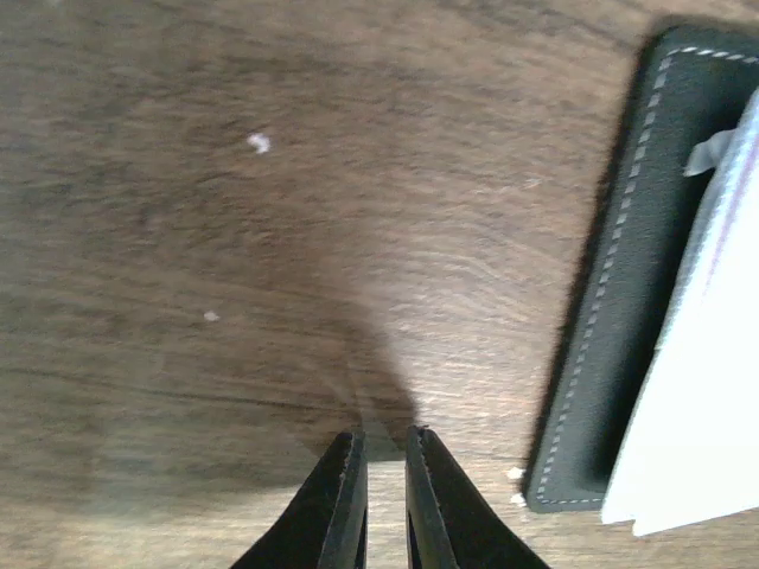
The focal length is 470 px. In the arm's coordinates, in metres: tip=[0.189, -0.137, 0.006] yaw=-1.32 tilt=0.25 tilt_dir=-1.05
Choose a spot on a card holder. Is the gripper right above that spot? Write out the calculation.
Card holder: at (696, 77)
Spot straight below the gripper: (384, 448)
Offset right in the picture ≈ 0.055 m
Offset up in the picture ≈ 0.071 m
Picture right, in the arm's axes = (cos(yaw), sin(yaw)) = (cos(-1.32), sin(-1.32)) = (0.248, -0.969)
Picture up, in the arm's axes = (-sin(yaw), cos(yaw)) = (0.969, 0.248)
Move = offset right × picture right + offset up × picture up = 0.055 × (0.248, -0.969) + 0.071 × (0.969, 0.248) = (0.082, -0.036) m
Target = tip + move = (0.189, -0.137) + (0.082, -0.036) = (0.271, -0.173) m
Distance to move = √(0.082² + (-0.036)²) = 0.090 m
Lined up (within 0.02 m)? 0.090 ≥ 0.02, so no
